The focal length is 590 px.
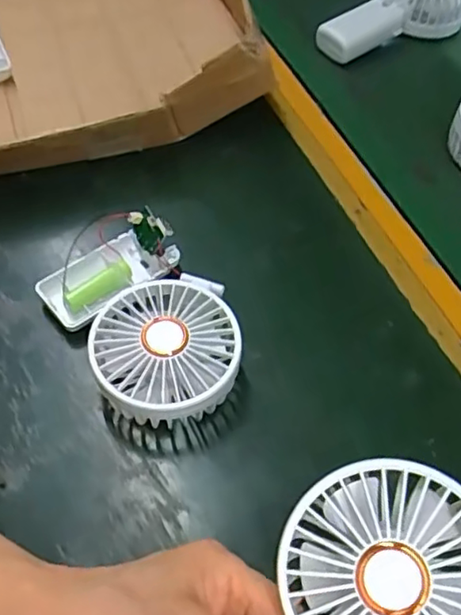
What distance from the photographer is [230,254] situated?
0.435m

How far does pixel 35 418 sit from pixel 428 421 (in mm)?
239

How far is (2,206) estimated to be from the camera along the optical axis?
462mm

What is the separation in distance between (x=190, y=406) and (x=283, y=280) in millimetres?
143

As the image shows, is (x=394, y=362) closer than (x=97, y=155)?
Yes

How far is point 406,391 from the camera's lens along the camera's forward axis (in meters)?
0.372

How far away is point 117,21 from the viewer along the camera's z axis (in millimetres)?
602

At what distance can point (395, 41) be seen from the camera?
0.616 metres

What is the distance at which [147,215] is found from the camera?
40.1 cm

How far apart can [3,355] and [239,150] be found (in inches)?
9.92

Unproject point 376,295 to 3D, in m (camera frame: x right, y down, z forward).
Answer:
(0.104, -0.009, 0.418)

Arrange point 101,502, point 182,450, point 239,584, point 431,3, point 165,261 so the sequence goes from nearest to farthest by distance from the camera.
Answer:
1. point 239,584
2. point 101,502
3. point 182,450
4. point 165,261
5. point 431,3

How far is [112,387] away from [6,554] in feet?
0.353

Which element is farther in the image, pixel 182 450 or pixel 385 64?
pixel 385 64

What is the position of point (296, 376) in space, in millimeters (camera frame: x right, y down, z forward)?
(43, 45, 385)

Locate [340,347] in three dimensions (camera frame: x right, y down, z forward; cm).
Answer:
(7.4, 2.7, 39.6)

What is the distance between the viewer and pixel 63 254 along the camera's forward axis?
42.4cm

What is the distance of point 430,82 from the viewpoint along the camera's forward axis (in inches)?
26.85

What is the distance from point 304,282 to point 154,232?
112 millimetres

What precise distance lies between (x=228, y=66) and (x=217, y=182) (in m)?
0.086

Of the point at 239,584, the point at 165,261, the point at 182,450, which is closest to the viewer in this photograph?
the point at 239,584

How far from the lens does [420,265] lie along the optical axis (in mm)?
431

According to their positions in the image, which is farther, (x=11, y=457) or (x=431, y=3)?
(x=431, y=3)
